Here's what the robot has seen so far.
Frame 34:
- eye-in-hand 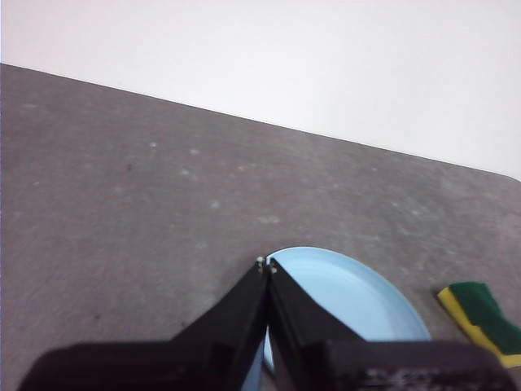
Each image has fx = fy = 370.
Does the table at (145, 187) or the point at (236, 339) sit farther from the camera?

table at (145, 187)

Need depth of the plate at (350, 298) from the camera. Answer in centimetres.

43.4

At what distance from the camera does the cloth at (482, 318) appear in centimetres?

44.8

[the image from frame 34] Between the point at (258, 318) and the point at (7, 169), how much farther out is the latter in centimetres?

32.5

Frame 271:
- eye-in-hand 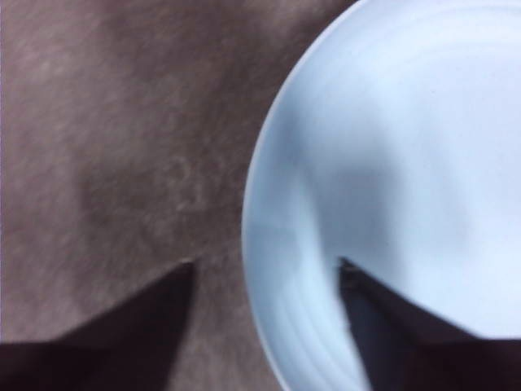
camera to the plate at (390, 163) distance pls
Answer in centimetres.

15.5

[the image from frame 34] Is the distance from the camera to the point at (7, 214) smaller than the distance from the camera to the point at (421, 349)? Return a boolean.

False

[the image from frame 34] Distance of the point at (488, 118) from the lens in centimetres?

93.4

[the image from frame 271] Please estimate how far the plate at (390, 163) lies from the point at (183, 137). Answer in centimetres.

8.7

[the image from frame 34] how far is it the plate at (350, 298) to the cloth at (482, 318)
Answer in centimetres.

16.5

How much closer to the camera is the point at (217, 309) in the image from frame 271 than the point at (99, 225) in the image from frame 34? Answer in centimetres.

24.8

